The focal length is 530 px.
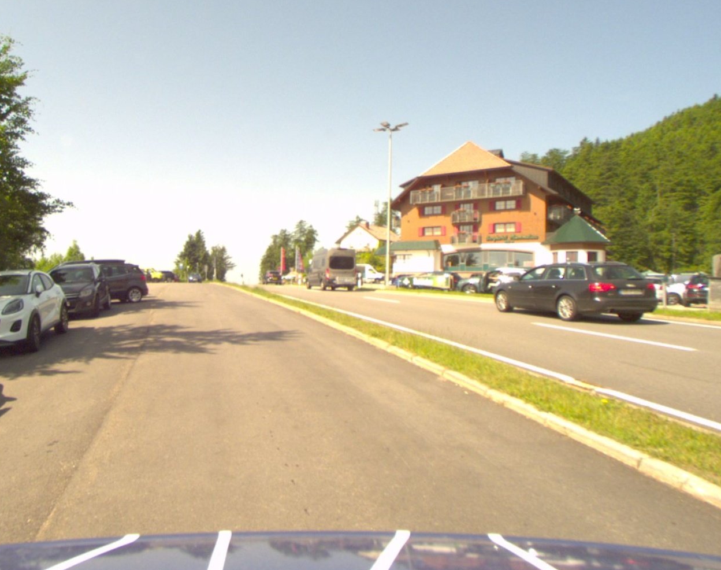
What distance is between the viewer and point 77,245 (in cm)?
5437

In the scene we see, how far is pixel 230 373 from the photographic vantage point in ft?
24.9

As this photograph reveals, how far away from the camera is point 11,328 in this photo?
25.6 feet

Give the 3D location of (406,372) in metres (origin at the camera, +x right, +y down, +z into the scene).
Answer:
(0.55, 1.26, 8.09)

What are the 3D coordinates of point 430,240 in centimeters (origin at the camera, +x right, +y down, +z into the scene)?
(832, -601, 7536)

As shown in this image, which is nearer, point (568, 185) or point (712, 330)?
point (712, 330)

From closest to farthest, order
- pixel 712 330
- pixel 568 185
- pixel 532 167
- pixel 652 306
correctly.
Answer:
pixel 652 306 < pixel 712 330 < pixel 532 167 < pixel 568 185

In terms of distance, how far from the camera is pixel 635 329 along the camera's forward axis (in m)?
13.8

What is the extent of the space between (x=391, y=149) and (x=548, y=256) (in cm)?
4061

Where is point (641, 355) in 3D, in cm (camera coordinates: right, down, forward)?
(429, 112, 998)

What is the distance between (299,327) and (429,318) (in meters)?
4.09

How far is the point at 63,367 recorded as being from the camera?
7.74 m

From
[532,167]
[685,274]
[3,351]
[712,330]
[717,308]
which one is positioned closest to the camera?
[3,351]

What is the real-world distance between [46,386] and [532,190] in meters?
70.3

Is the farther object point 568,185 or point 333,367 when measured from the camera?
point 568,185

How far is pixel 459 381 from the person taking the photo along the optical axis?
280 inches

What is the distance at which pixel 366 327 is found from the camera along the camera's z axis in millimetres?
12373

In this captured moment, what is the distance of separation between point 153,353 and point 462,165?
6857 cm

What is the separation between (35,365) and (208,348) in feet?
10.2

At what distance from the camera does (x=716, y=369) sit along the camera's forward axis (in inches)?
352

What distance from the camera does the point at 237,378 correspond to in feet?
23.7

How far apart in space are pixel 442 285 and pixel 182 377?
22.5 m
